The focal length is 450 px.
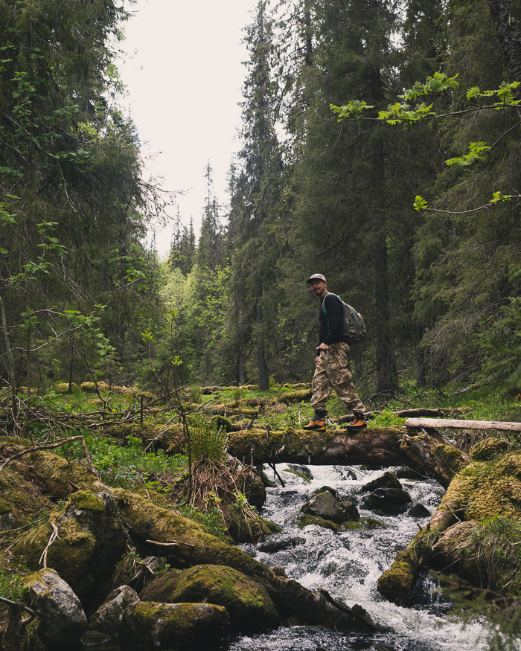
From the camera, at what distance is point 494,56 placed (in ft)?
28.1

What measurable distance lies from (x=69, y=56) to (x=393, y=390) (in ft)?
35.6

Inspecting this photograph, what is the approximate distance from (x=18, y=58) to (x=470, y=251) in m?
8.77

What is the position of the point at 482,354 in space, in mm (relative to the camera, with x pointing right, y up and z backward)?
(4762, -622, -9562)

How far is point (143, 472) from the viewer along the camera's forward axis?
20.1ft

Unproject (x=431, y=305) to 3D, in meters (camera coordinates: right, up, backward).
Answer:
(4.18, 0.49, -10.91)

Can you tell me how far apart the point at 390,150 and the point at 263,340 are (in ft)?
38.8

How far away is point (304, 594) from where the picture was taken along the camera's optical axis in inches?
165

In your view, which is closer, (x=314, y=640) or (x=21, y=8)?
(x=314, y=640)

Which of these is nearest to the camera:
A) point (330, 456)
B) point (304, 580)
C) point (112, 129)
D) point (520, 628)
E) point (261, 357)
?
point (520, 628)

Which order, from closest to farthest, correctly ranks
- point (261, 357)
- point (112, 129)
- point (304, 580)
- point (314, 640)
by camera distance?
point (314, 640)
point (304, 580)
point (112, 129)
point (261, 357)

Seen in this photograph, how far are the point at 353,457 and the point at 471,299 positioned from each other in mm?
4560

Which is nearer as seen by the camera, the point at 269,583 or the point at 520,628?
the point at 520,628

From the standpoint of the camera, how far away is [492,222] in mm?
8453

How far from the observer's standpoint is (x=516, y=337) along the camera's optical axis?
720cm

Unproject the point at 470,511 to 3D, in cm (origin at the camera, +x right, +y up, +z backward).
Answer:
(233, -207, -495)

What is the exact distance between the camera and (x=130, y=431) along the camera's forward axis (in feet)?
24.9

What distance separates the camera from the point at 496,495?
16.2 feet

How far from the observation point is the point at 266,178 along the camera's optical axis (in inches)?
901

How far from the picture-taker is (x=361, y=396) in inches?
528

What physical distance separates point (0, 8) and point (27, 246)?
3868 millimetres

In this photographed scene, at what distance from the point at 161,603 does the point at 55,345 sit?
925 cm

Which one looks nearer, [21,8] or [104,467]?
[104,467]
